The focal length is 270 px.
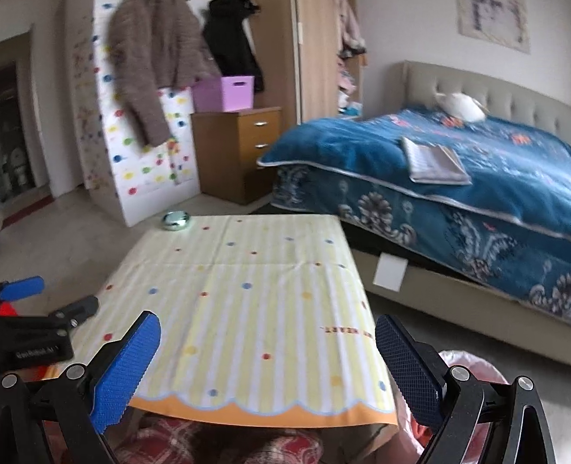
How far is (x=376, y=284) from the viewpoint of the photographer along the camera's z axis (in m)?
0.76

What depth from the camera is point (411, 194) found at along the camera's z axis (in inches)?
22.66

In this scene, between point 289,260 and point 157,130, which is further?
point 157,130

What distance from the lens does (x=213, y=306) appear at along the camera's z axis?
15.29 inches

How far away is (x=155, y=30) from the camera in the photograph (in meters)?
1.09

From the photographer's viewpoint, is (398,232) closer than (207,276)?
No

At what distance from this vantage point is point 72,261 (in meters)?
1.20

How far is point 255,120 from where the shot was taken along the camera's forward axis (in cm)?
153.5

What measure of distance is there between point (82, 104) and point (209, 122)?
3.039ft

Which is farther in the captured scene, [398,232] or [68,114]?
[68,114]

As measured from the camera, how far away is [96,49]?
3.114ft

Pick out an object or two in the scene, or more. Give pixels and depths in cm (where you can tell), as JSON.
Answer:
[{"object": "table", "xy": [245, 306], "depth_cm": 39.1}, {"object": "bin", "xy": [485, 372]}]

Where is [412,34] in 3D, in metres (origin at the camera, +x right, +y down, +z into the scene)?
(1.221, -1.851, 1.844)

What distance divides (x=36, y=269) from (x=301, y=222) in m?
1.61

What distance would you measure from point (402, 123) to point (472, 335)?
1.06 metres

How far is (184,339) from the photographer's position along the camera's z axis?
33.0 cm

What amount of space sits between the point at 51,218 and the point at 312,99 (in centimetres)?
234.7

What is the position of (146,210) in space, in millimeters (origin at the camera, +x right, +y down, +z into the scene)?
(-884, -141, 1583)
